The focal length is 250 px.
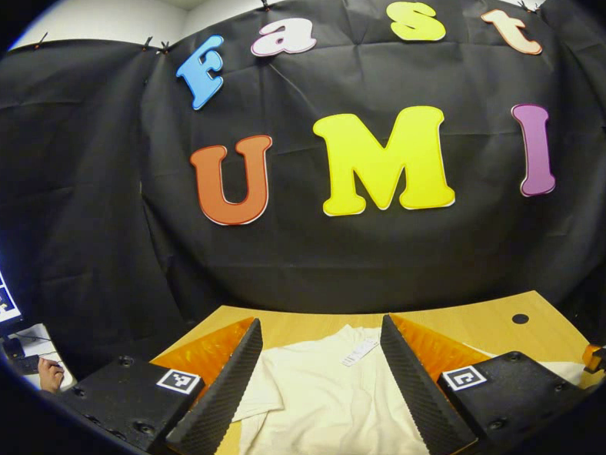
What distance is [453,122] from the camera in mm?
488

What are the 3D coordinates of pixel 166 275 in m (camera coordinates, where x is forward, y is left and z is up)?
(0.869, 0.553, -0.219)

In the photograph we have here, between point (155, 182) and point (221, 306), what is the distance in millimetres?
583

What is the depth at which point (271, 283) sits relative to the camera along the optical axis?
29.46 inches

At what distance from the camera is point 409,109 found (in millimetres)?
517

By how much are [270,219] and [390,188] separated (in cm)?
34.8

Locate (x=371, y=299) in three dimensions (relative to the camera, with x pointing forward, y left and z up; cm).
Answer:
(65.6, -19.0, -23.3)

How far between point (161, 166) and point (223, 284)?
0.536 metres

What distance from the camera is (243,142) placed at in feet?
2.280

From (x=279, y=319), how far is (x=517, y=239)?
0.757 metres

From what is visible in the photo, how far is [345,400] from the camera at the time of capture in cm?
34.8

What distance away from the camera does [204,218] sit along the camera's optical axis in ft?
2.569

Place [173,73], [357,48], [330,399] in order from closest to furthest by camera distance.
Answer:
[330,399], [357,48], [173,73]

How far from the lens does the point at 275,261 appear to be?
72.5cm

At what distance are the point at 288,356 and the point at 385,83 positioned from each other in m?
0.826

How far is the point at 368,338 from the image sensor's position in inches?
21.33

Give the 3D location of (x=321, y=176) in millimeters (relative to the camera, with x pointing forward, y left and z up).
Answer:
(627, -46, 150)

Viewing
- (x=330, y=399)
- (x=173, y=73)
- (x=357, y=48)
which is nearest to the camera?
(x=330, y=399)

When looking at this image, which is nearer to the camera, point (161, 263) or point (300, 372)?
point (300, 372)

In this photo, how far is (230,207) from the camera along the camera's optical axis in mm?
742

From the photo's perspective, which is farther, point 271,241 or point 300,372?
point 271,241

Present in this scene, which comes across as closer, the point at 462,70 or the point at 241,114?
the point at 462,70

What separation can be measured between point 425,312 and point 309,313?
1.157 ft
